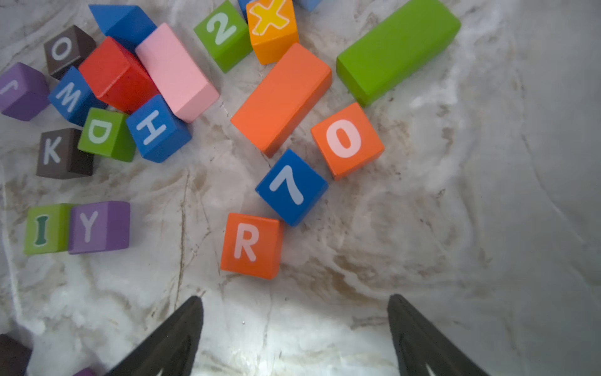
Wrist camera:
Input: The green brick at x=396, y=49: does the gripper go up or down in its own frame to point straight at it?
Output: Up
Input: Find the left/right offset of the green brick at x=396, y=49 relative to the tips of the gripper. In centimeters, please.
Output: Right: 5.3 centimetres
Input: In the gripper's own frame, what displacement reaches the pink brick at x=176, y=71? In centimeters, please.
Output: Left: 7.9 centimetres, up: 8.9 centimetres, forward: 9.0 centimetres
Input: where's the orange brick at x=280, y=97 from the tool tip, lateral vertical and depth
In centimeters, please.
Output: Left: 1.0 centimetres, up: 7.6 centimetres, forward: 6.7 centimetres
